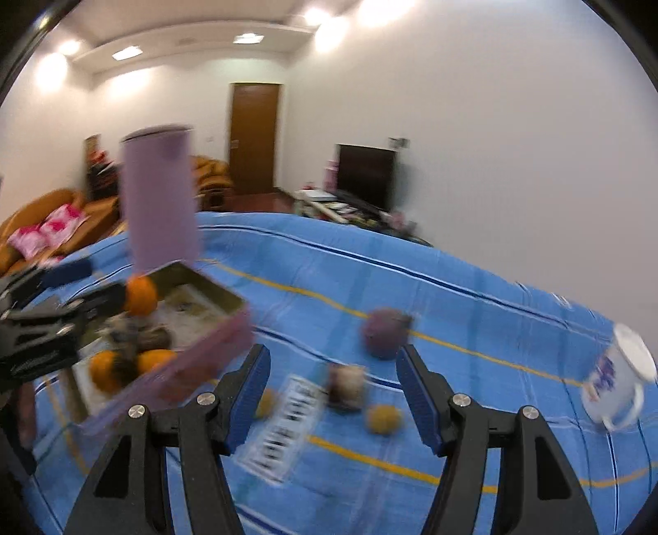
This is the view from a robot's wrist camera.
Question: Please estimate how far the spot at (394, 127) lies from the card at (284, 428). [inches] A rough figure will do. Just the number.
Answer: 78

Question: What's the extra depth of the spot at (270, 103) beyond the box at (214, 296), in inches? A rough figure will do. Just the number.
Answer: 123

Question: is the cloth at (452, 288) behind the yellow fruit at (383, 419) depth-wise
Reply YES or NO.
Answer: YES

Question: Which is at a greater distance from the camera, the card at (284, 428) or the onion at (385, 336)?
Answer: onion

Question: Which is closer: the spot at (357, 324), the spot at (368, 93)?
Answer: spot at (357, 324)

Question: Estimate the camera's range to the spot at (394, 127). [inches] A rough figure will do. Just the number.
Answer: 62

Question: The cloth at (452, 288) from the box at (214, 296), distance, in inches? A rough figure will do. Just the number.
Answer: 12

